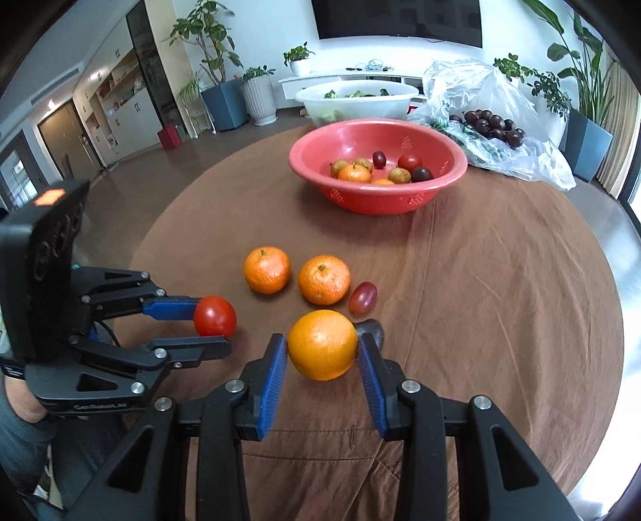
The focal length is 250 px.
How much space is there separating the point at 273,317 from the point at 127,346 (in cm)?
17.0

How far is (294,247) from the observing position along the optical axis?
0.768ft

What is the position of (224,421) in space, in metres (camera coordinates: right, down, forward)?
(-0.029, 0.043, 0.061)

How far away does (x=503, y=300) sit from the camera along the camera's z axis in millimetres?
165

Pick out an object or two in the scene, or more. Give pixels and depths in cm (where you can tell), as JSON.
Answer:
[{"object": "reddish grape", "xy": [363, 297], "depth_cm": 17.4}, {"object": "desk", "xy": [501, 305], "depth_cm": 16.3}, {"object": "orange", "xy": [323, 346], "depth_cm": 11.1}, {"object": "red basin", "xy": [377, 188], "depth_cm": 17.8}, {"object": "dark plum", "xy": [371, 330]}]

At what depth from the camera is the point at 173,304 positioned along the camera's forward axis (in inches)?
6.01

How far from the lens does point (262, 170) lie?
0.350 meters

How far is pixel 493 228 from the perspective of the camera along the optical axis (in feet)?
0.702

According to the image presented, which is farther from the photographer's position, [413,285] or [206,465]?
[413,285]

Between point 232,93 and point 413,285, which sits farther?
point 232,93

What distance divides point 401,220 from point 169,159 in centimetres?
280.4

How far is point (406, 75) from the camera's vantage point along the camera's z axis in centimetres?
125.6

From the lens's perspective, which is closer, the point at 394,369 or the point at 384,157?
the point at 394,369

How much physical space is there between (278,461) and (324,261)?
14.4cm

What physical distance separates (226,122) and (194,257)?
250.0 centimetres

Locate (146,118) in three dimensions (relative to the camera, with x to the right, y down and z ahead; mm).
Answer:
(-2419, -2214, 2201)

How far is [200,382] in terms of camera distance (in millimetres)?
162

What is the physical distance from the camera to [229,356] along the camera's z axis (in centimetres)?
17.4
